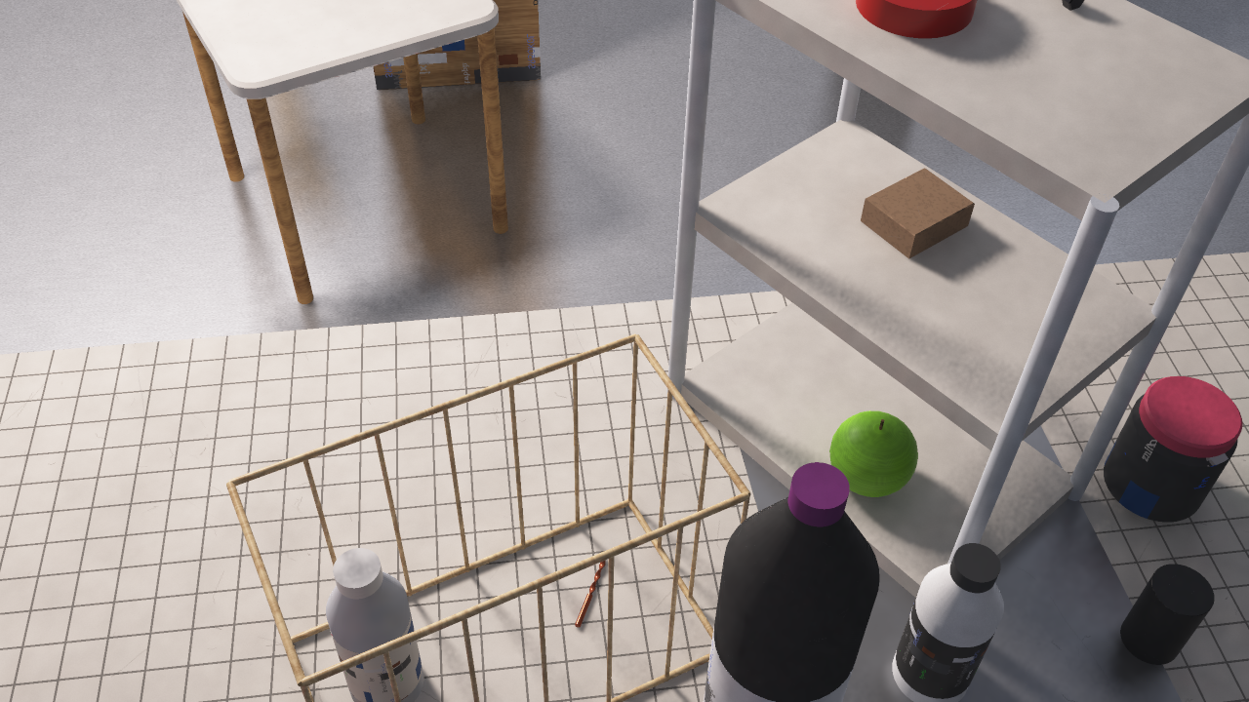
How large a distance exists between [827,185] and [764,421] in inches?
8.44

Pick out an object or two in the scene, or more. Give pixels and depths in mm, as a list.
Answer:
- bottle (371, 623): 787 mm

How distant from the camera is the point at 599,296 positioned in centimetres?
215.0

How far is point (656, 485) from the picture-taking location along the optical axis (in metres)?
1.011

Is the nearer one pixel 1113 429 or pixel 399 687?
pixel 399 687

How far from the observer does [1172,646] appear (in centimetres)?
88.6

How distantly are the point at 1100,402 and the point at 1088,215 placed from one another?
1.645ft

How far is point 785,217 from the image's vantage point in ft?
2.997

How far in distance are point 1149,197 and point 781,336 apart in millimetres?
1563

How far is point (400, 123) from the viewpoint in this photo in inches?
97.56

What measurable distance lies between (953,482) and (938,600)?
0.678ft

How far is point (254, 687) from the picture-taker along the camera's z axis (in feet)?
2.894

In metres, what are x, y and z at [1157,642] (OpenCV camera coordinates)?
(0.389, 0.212, 0.886)

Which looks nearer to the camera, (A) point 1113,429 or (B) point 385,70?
(A) point 1113,429

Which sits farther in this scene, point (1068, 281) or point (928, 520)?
point (928, 520)

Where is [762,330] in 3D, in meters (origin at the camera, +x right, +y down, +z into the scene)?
(0.126, -0.019, 1.108)

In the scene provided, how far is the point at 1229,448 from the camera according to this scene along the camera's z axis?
93.4cm

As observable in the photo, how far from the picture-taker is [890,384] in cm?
106.6
